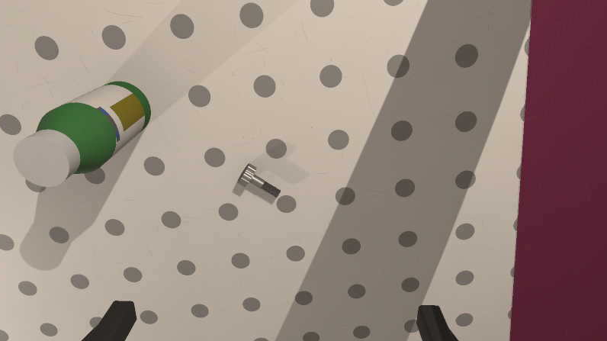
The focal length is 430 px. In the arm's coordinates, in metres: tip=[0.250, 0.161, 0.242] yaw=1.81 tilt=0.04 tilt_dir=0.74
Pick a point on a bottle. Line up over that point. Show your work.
Bottle: pixel (82, 133)
Spot straight below the gripper: (290, 128)
Offset right in the picture ~ -0.121 m
Offset up in the picture ~ 0.025 m
Picture right, in the arm's axes = (cos(yaw), sin(yaw)) = (cos(1.81), sin(1.81)) = (-0.237, 0.972)
Picture up, in the arm's axes = (-sin(yaw), cos(yaw)) = (-0.972, -0.237)
Move = offset right * picture right + offset up * picture up = -0.121 * (-0.237, 0.972) + 0.025 * (-0.972, -0.237) = (0.004, -0.124) m
Target = tip + move = (0.250, 0.161) + (0.004, -0.124) = (0.254, 0.037) m
Distance to move = sqrt(0.004**2 + (-0.124)**2) = 0.124 m
Lined up to begin with (within 0.02 m)? 0.124 >= 0.02, so no
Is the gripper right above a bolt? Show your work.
Bolt: pixel (256, 181)
Spot straight below the gripper: (290, 128)
Offset right in the picture ~ -0.028 m
Offset up in the picture ~ -0.042 m
Picture right, in the arm's axes = (cos(yaw), sin(yaw)) = (cos(1.81), sin(1.81)) = (-0.237, 0.972)
Picture up, in the arm's axes = (-sin(yaw), cos(yaw)) = (-0.972, -0.237)
Move = offset right * picture right + offset up * picture up = -0.028 * (-0.237, 0.972) + (-0.042) * (-0.972, -0.237) = (0.047, -0.017) m
Target = tip + move = (0.250, 0.161) + (0.047, -0.017) = (0.297, 0.144) m
Distance to move = sqrt(0.047**2 + (-0.017)**2) = 0.050 m
Lined up (within 0.02 m)? 0.050 >= 0.02, so no
